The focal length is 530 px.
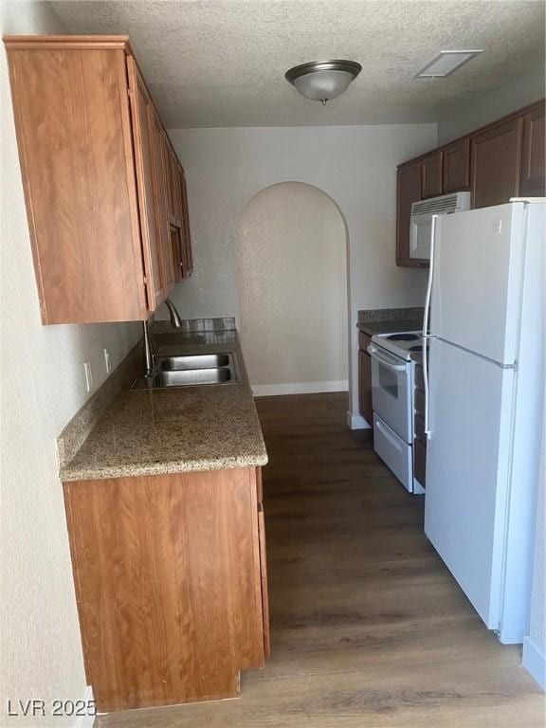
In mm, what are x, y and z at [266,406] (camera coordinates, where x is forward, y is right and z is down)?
(5418, -63, 434)

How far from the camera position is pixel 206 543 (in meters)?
1.81

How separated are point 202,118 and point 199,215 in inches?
28.7

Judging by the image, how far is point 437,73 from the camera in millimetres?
2848

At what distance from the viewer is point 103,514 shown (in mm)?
1748

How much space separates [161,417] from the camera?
2.24 m

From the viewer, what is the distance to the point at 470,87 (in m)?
3.13

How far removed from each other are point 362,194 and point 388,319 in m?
1.05

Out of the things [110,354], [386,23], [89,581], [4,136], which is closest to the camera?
[4,136]

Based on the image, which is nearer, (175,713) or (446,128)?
(175,713)

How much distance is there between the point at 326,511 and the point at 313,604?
2.83 ft

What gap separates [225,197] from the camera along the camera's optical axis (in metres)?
4.10

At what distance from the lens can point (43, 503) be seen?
1.52 metres

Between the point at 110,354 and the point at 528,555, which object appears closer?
the point at 528,555

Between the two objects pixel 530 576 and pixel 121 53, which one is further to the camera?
pixel 530 576

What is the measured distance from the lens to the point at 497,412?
1982 millimetres

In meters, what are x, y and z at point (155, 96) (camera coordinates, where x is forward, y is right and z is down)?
(3.04, -0.68, -1.55)

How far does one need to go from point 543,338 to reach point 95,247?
1.56 metres

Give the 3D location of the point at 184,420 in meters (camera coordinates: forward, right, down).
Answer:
(2.18, -0.37, 0.23)

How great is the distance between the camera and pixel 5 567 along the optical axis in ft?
4.11

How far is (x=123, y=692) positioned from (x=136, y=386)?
1.45m

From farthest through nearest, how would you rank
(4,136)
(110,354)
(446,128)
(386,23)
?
(446,128) → (110,354) → (386,23) → (4,136)

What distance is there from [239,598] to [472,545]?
3.41 feet
